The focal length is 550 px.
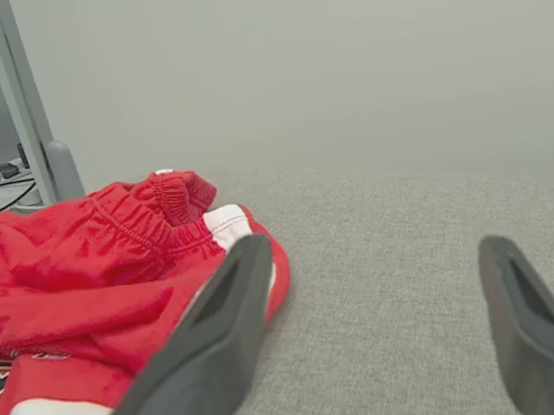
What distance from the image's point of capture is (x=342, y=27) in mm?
683

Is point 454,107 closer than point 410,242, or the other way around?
point 410,242

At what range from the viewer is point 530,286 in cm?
8.3

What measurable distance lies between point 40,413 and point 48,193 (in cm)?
94.1

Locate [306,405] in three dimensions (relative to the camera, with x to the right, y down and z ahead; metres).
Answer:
(0.013, 0.084, 0.231)

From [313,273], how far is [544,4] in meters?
0.468

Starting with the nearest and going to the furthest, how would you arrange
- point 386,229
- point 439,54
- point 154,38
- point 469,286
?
point 469,286, point 386,229, point 439,54, point 154,38

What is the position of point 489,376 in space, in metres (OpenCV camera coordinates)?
(0.091, 0.074, 0.223)

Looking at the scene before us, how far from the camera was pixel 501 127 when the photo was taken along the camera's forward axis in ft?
2.171

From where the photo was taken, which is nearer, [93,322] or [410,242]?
[93,322]

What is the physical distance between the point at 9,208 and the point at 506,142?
1.133 meters

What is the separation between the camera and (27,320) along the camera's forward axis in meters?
0.260

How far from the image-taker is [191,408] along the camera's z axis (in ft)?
0.240

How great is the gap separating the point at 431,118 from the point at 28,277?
53.3 centimetres

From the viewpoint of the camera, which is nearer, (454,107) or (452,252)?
(452,252)

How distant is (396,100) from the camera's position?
702 mm

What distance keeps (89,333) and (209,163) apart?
2.039 feet

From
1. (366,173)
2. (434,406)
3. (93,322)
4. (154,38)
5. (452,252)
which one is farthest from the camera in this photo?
(154,38)

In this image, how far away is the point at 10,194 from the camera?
1.419 m

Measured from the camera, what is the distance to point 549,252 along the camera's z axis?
294 millimetres

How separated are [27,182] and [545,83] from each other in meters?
1.264

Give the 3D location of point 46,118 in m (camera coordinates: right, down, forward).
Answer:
(-0.372, -0.147, 0.982)

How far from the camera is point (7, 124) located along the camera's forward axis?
182.1cm
